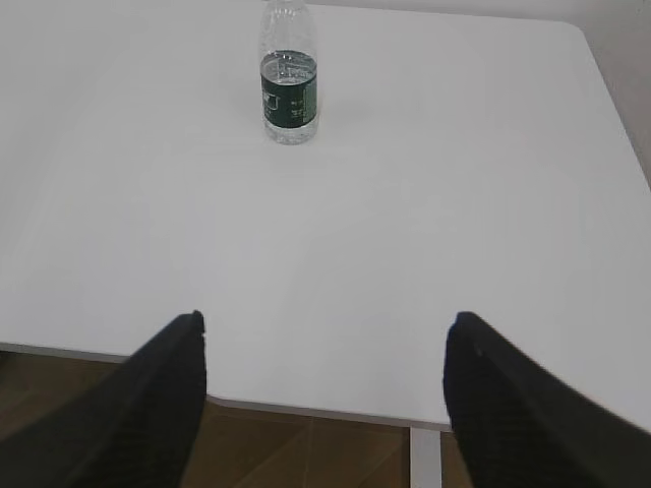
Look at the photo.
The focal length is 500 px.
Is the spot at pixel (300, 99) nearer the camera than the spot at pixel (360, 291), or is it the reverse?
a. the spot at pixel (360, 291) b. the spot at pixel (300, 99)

a

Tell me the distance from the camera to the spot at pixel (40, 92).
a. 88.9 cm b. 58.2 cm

b

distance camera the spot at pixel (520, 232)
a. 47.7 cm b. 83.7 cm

a

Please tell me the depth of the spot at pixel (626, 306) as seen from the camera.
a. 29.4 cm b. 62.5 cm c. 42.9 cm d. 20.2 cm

c

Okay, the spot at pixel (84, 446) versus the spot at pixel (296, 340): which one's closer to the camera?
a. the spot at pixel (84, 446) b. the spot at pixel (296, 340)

a

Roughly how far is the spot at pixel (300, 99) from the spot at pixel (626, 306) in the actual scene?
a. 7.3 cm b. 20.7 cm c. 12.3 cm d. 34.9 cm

d

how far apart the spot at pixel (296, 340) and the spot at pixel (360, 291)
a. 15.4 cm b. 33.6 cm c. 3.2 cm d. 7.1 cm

d

